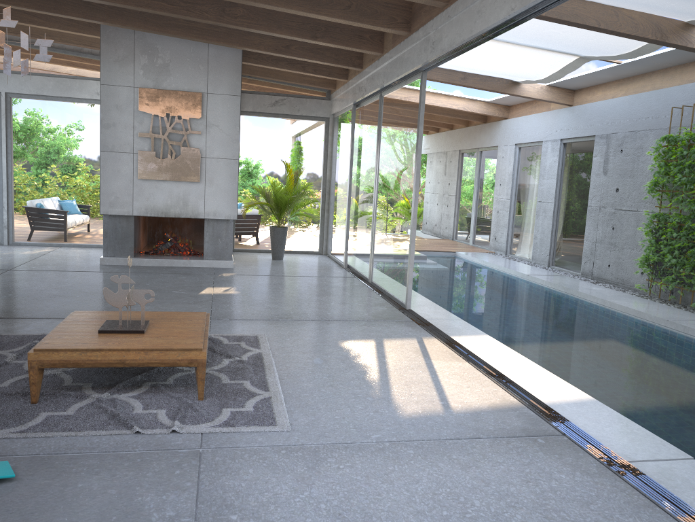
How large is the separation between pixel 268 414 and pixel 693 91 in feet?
25.2

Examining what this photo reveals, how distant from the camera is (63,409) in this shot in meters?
3.61

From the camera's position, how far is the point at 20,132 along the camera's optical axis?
10670 millimetres

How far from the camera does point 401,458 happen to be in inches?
127

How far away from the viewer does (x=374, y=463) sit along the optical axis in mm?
3149

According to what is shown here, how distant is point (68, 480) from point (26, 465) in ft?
0.96

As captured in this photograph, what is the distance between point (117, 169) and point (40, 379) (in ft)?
19.7

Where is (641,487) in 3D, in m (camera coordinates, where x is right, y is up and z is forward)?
(1.48, -1.14, 3.03)

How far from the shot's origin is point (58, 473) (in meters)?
2.87

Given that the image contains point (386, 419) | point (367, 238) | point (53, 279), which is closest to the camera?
point (386, 419)

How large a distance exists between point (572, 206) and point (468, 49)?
21.1ft

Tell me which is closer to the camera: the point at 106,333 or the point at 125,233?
the point at 106,333

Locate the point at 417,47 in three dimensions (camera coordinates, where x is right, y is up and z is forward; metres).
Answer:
(0.76, 2.32, 6.55)

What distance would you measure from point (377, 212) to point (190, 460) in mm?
5908

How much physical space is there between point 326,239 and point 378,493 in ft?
30.5

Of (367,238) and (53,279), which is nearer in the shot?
(53,279)

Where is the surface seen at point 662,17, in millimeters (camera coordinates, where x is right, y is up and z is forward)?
(3567, 2759, 6825)

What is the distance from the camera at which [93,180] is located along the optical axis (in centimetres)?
1102

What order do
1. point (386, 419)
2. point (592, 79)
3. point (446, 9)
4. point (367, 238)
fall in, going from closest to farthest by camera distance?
point (386, 419) → point (446, 9) → point (367, 238) → point (592, 79)

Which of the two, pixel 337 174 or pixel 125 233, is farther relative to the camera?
pixel 337 174

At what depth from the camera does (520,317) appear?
7.32 metres

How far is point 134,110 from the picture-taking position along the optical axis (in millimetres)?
9002

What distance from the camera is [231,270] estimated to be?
932 cm
